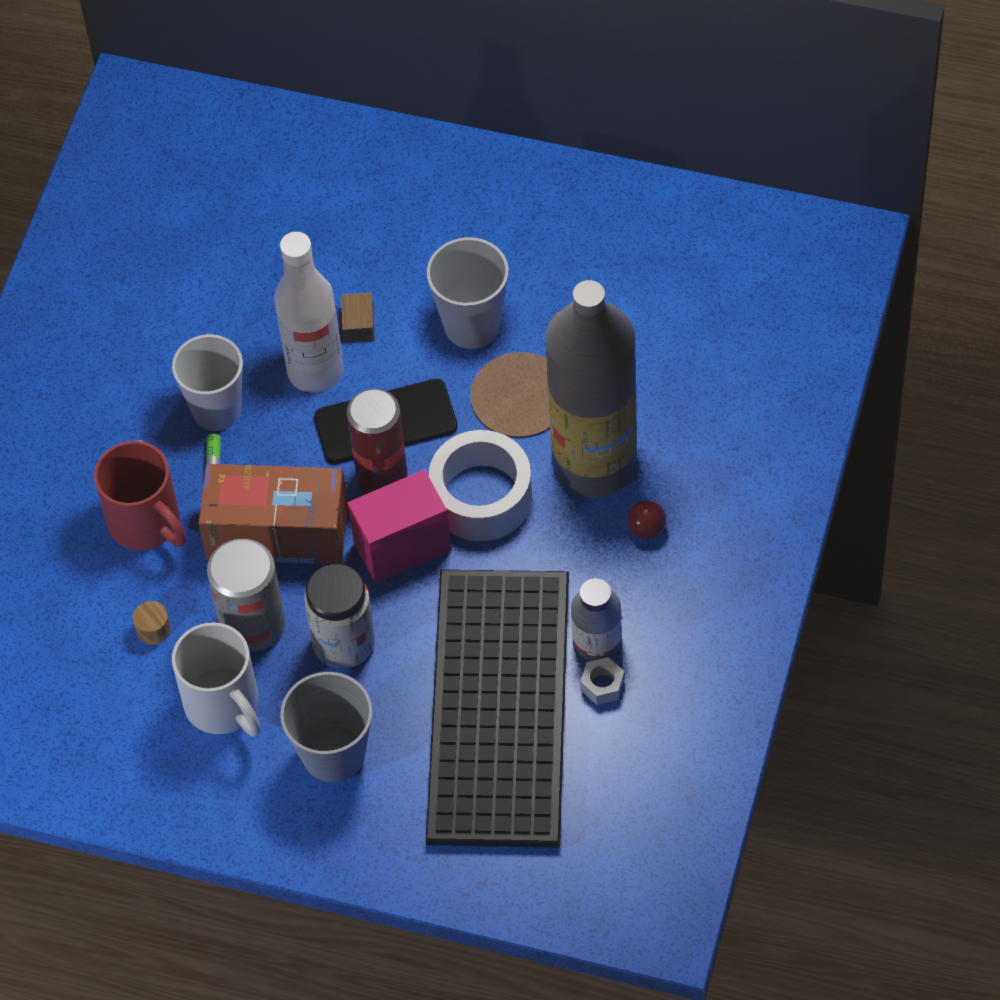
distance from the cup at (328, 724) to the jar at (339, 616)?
12 cm

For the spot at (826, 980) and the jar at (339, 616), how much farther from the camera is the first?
84 cm

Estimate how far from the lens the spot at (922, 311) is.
476 cm

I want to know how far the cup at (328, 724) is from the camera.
350 cm

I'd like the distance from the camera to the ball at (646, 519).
357 cm

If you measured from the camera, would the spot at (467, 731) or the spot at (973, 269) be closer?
the spot at (467, 731)

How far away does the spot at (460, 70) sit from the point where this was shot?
378 cm

